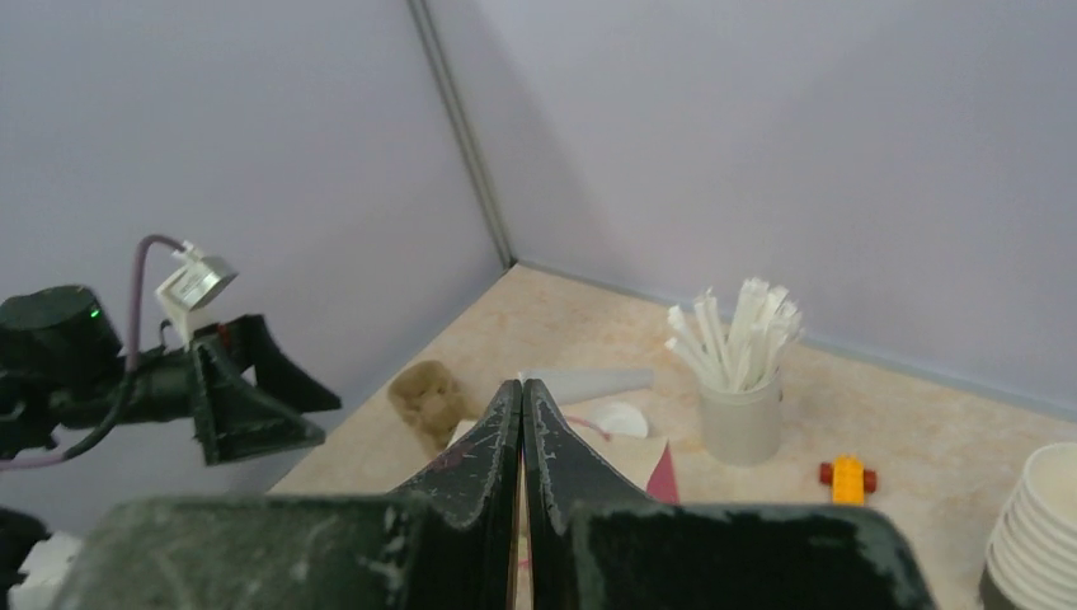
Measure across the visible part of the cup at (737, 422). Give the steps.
Physical span ≈ 10.1 cm
Endpoints: (702, 426), (782, 417)
Span in the image = √((782 − 702)² + (426 − 417)²) = 81 px
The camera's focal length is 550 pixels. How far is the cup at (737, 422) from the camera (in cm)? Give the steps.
Depth = focal length × physical span / span in the image = 550 × 10.1 / 81 = 68.6 cm
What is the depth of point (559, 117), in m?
0.94
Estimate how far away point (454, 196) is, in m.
1.14
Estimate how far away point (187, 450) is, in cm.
86.7
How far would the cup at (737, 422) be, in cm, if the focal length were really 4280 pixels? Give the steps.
Depth = focal length × physical span / span in the image = 4280 × 10.1 / 81 = 533.7 cm
